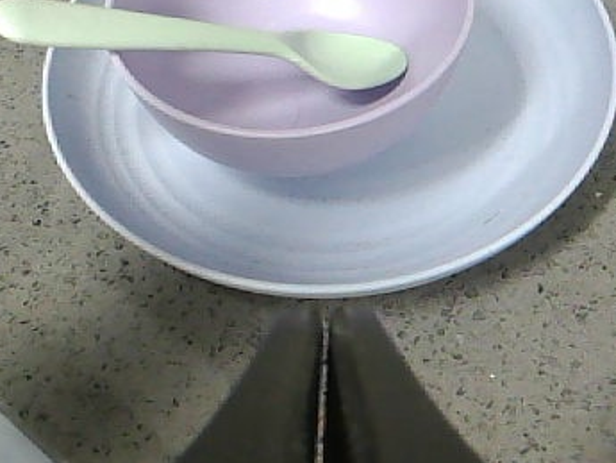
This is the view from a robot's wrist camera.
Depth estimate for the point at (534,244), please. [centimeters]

32.7 cm

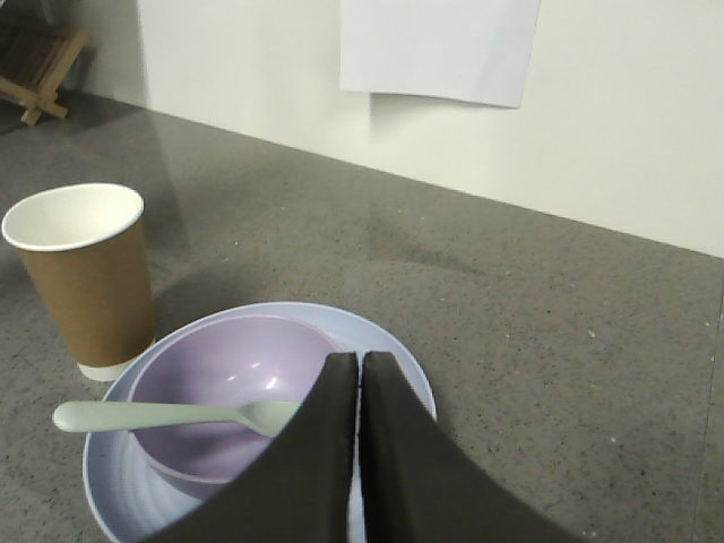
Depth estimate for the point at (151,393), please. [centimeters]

36.5 cm

